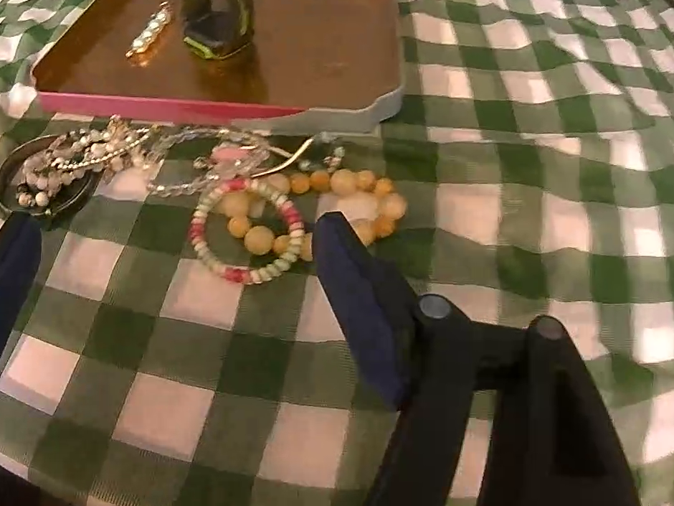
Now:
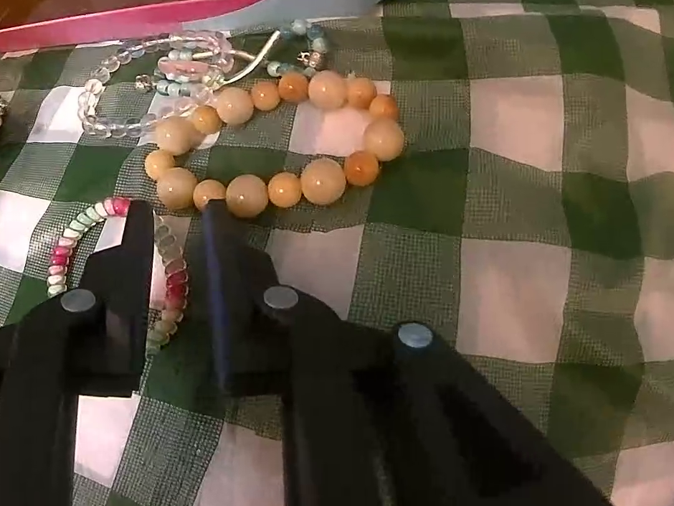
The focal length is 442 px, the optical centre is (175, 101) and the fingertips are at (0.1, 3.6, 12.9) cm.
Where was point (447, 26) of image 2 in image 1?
[427, 147]
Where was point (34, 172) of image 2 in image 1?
[105, 222]
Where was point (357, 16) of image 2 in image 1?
[365, 133]
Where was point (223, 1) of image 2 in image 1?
[266, 109]
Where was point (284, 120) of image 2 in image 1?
[312, 201]
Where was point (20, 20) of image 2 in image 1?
[68, 86]
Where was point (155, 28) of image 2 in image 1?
[206, 119]
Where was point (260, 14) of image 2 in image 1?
[295, 123]
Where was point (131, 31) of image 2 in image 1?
[185, 119]
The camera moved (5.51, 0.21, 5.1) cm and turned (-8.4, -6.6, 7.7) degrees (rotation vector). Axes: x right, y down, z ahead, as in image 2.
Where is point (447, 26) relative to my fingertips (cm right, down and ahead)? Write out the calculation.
In image 1: (427, 147)
Lens distortion: too large to triangulate
Estimated depth: about 12.5 cm
Right of the camera: about 9.0 cm
Down from the camera: about -2.5 cm
From the fingertips = (right, down, depth) - fingertips = (9.0, -2.5, 12.5) - (0.1, 3.6, 12.9) = (8.9, -6.1, -0.4) cm
Between the fingers? no
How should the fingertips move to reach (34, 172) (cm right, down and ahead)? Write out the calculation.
In image 1: (105, 222)
Lens distortion: small
With the camera's turn undone = (105, 222) rotated by (8.4, 6.6, -7.7) degrees = (170, 158)
Disparity in x = 170 - 34 = 136 px
Pixels from centre = 170 - 175 = -5 px
Depth = (focal length * move right - pixels from centre * move ahead) / disparity = (442 * 5.51 - (-5) * 5.1) / 136 = (2435.42 - (-25.5)) / 136 = 2460.92 / 136 = 18.1 cm
Right of the camera: about -6.1 cm
Down from the camera: about 3.1 cm
From the fingertips = (right, down, depth) - fingertips = (-6.1, 3.1, 18.1) - (0.1, 3.6, 12.9) = (-6.2, -0.5, 5.2) cm
Between the fingers? no
